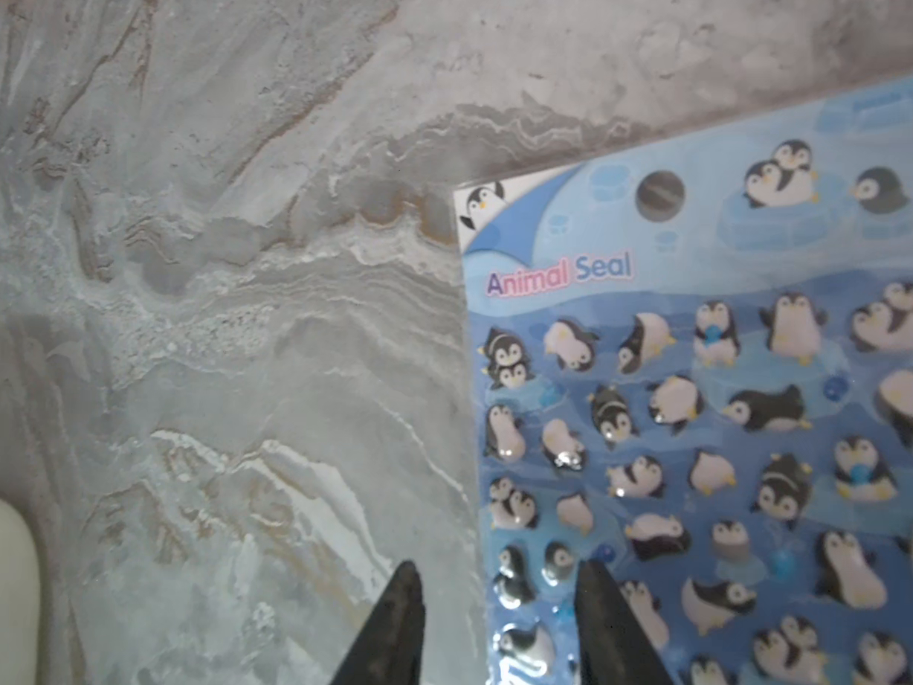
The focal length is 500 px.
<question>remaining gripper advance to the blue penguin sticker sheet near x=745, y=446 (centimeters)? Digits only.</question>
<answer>1.4</answer>
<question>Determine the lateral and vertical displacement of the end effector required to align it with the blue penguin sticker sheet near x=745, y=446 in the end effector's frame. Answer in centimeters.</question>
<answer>4.5 to the right, 2.2 up</answer>
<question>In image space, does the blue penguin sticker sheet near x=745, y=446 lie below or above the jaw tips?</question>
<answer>above</answer>
